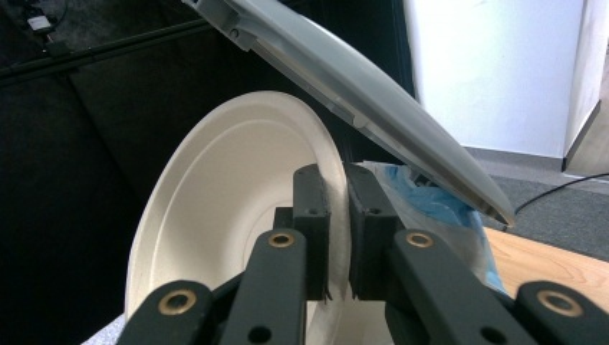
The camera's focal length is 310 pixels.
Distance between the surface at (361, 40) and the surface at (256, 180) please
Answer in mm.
1517mm
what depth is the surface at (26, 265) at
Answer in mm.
976mm
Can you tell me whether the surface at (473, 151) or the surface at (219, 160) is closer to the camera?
the surface at (219, 160)
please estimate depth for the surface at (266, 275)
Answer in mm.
60mm
